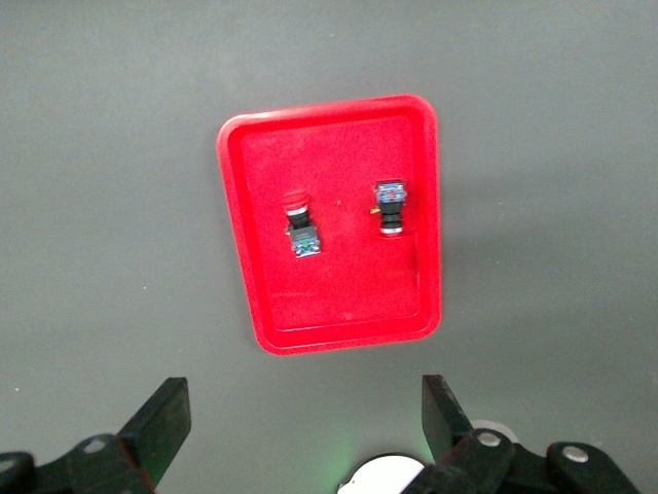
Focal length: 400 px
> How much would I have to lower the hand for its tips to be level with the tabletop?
around 0.389 metres
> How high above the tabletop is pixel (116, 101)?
around 0.000 metres
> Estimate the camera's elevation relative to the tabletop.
around 0.524 metres
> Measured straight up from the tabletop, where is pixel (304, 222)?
around 0.018 metres
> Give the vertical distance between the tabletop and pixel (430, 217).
around 0.024 metres
